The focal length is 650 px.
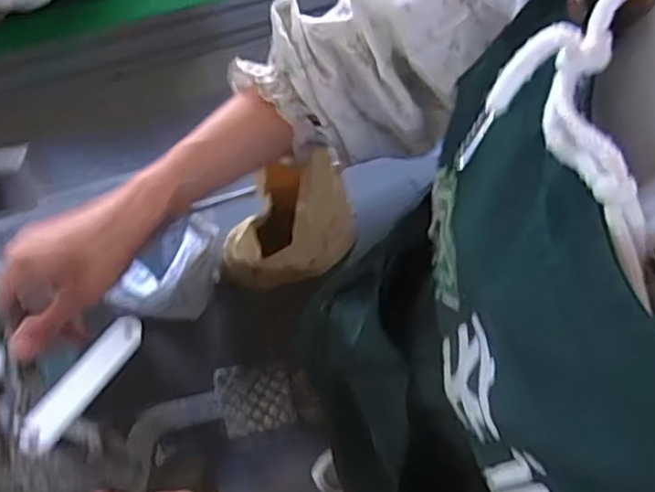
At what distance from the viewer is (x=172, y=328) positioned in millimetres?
1518

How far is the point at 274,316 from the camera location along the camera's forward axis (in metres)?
1.643

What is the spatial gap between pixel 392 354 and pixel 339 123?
181 mm

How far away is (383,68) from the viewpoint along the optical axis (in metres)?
0.393

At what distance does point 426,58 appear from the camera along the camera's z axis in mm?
379

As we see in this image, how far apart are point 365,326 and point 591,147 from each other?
0.346 meters

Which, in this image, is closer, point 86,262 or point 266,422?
point 86,262

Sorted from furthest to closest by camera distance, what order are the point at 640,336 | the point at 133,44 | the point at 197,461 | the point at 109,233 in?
the point at 197,461 > the point at 133,44 > the point at 109,233 > the point at 640,336

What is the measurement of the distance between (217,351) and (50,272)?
1248 mm

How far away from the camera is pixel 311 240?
116.7 centimetres

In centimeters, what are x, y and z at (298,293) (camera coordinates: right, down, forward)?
(-7.5, 11.9, 164.8)

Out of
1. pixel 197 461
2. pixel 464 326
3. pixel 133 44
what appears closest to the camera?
pixel 464 326

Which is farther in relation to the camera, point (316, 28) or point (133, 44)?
point (133, 44)

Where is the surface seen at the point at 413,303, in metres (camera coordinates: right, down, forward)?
(0.063, 0.042, 0.483)

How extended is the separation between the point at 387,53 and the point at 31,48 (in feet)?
1.516

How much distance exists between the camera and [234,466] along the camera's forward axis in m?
1.239

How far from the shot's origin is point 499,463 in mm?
328

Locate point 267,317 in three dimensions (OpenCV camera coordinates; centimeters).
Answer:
(-15.3, 18.1, 163.7)

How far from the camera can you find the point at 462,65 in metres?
0.363

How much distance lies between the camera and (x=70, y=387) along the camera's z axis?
0.354 m

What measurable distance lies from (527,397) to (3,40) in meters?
0.634

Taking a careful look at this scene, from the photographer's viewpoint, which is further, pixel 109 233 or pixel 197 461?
pixel 197 461

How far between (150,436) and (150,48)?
0.712 metres
